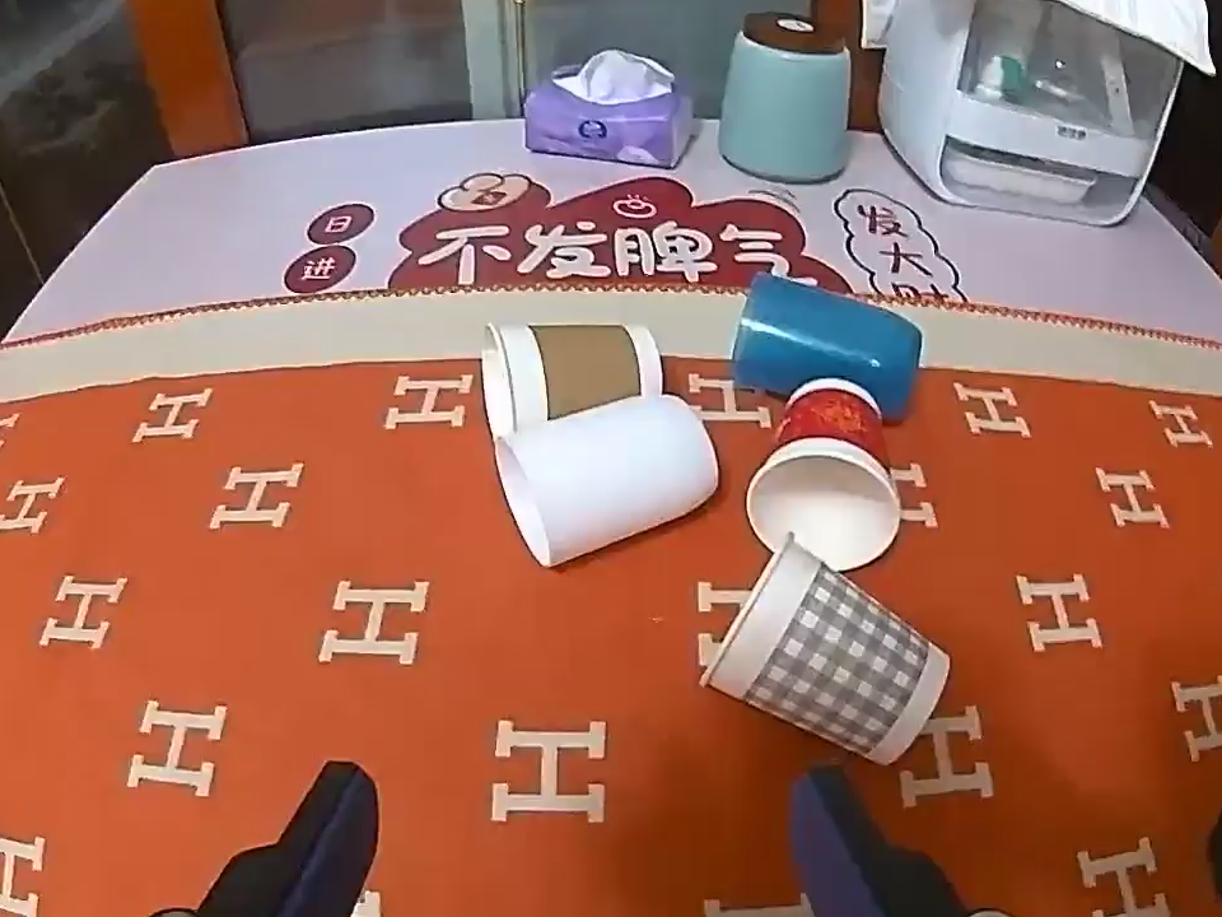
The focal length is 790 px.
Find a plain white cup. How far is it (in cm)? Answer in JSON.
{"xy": [596, 476], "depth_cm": 35.2}
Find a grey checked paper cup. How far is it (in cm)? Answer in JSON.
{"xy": [808, 650], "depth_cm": 28.8}
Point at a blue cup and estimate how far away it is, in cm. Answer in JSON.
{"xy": [794, 334], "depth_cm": 40.6}
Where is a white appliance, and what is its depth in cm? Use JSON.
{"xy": [1035, 35], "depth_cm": 47.7}
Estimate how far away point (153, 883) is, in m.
0.287
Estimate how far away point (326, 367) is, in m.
0.471
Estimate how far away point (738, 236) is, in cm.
56.2
